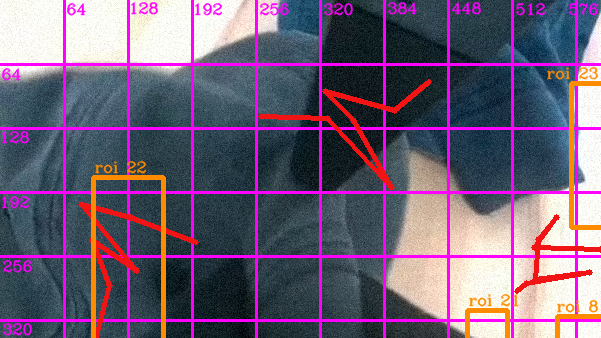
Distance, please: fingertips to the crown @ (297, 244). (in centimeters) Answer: ~1.6 cm
